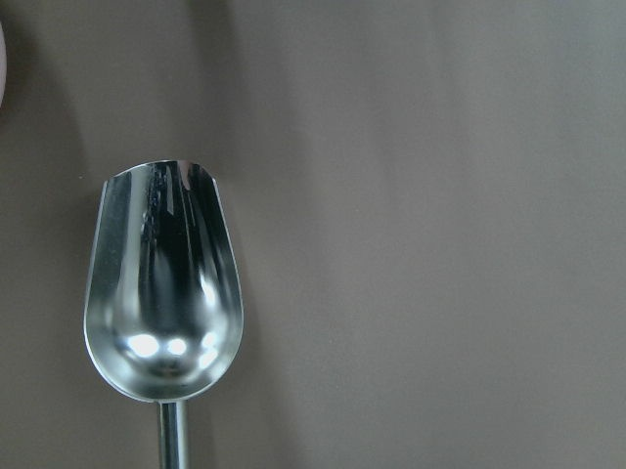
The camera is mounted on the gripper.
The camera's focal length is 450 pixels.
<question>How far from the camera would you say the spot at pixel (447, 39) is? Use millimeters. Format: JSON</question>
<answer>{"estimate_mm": 286}</answer>
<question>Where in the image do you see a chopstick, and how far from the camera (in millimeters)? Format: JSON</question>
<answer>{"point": null, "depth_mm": null}</answer>
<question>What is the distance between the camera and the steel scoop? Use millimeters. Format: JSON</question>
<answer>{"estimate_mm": 284}</answer>
